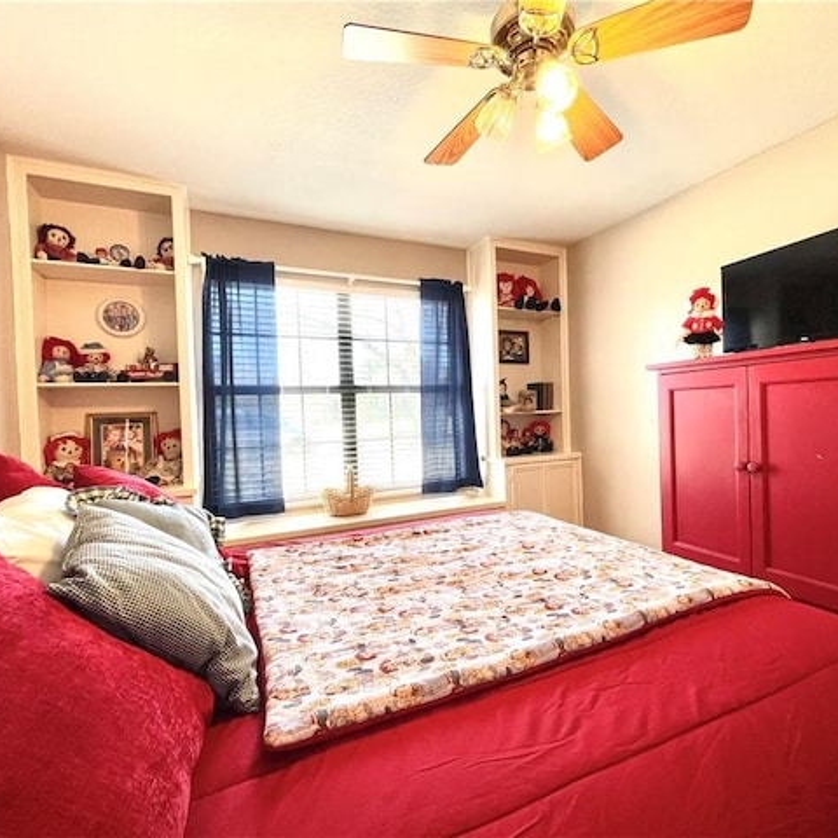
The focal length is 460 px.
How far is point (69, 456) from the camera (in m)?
2.398
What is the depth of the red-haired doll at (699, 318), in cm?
244.9
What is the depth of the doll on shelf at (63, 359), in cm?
238.5
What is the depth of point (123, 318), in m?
2.623
